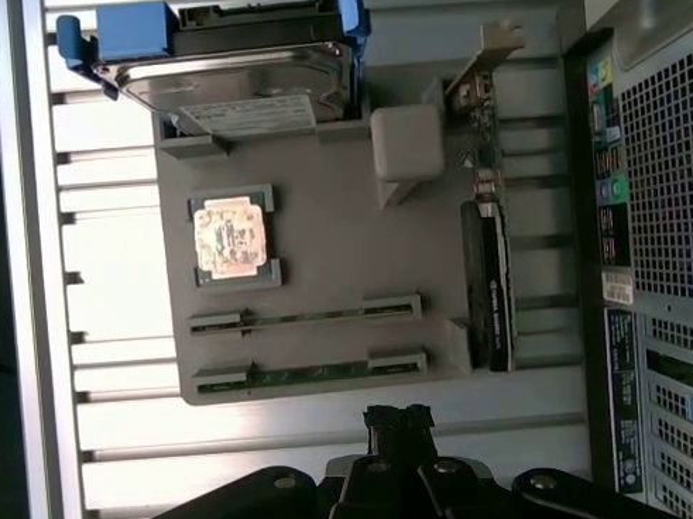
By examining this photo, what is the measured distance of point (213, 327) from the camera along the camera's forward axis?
0.343 meters

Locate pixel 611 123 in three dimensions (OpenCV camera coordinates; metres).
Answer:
(0.154, -0.079, 0.316)

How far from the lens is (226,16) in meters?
0.212

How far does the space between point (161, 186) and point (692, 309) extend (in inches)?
12.22

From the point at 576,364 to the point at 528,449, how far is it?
6.4 cm

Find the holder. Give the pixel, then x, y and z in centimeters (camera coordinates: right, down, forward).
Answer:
[338, 226], at (-0.5, -2.1, 35.8)

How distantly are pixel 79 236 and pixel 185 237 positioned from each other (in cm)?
7.4

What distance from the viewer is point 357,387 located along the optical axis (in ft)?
1.166

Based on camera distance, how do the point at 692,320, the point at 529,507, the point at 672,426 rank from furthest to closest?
the point at 672,426 → the point at 692,320 → the point at 529,507

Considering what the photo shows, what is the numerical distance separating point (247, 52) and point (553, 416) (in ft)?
0.968

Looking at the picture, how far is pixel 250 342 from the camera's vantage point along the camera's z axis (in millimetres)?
362

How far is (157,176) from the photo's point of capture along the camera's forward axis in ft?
1.193

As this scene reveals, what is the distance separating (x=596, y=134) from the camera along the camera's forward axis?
335mm

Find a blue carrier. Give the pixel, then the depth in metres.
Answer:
[126, 34], 0.207 metres

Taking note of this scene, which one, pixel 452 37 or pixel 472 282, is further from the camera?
pixel 452 37

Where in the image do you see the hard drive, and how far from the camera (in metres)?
(243, 79), 0.233 metres

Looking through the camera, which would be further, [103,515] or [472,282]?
[103,515]

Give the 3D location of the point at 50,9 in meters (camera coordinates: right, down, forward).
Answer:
(-0.197, -0.167, 0.368)

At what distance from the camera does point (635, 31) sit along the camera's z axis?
284 mm

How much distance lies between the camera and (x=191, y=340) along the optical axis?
364 mm
